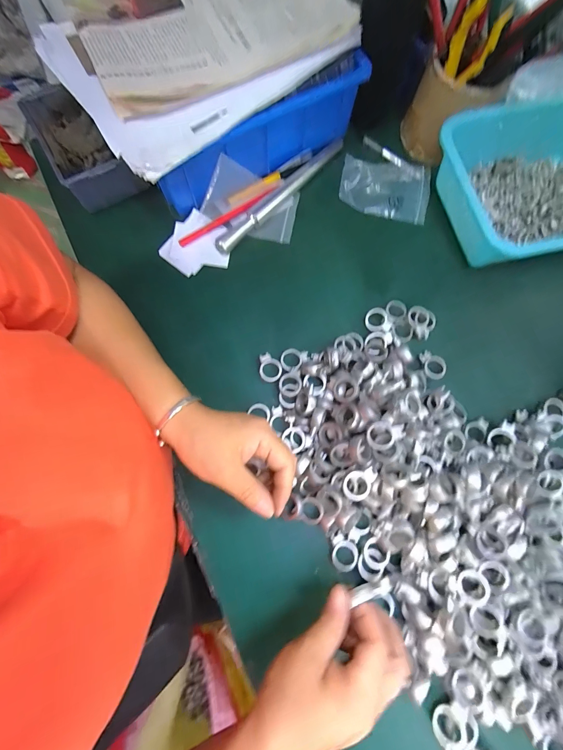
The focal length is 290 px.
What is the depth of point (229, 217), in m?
0.38
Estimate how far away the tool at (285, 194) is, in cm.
38.4
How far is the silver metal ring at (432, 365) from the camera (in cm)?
34.8
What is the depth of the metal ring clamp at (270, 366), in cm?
34.0
